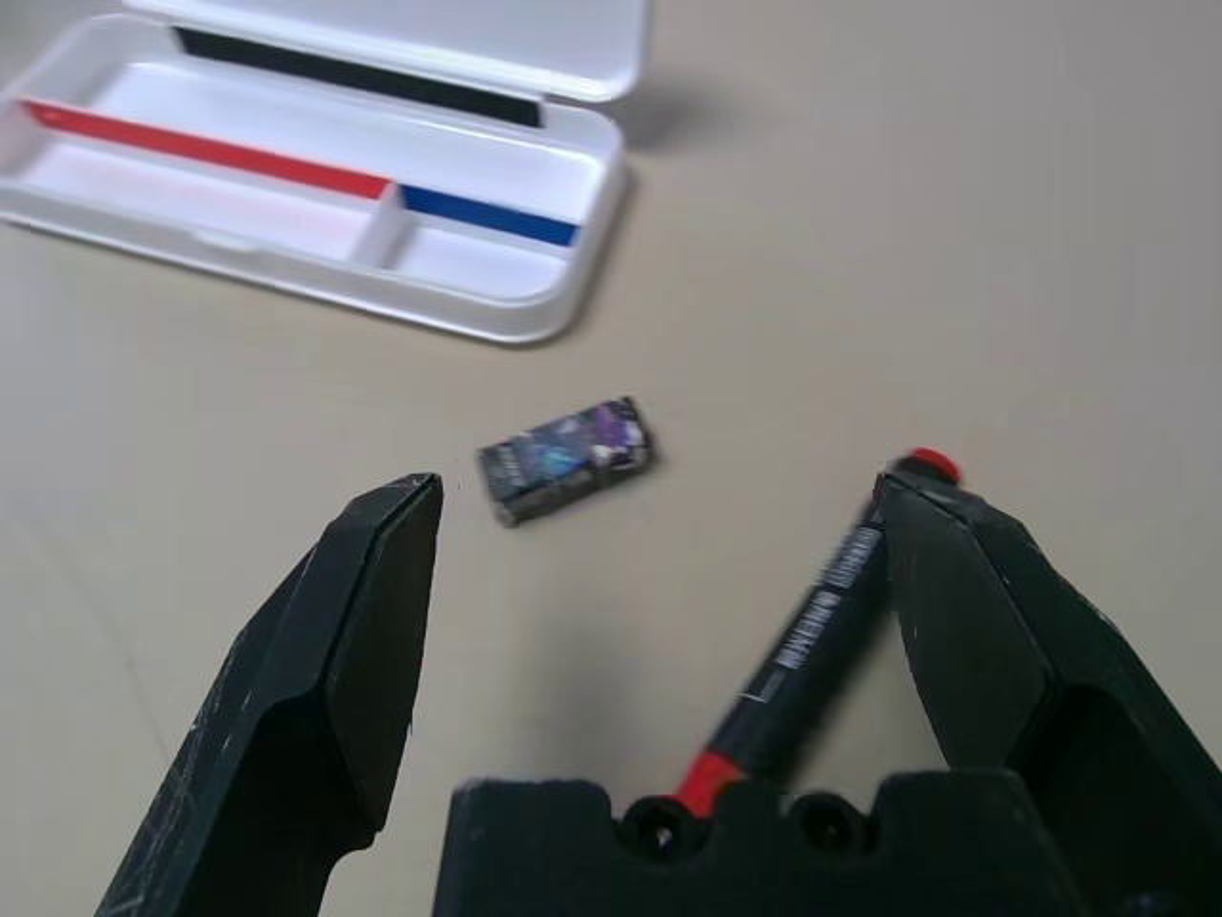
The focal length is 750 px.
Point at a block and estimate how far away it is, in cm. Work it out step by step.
Location: (568, 459)
Edge pixels: (488, 492), (646, 426)
Size in the image = √((646 − 488)² + (492 − 426)²) = 171 px
Physical size ≈ 4.3 cm
Distance = focal length × physical size / size in the image = 750 × 4.3 / 171 = 18.9 cm
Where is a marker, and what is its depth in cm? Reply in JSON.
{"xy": [802, 640], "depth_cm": 15.9}
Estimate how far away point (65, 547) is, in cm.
17.8
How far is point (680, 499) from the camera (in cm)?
19.2
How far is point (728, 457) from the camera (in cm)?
19.8
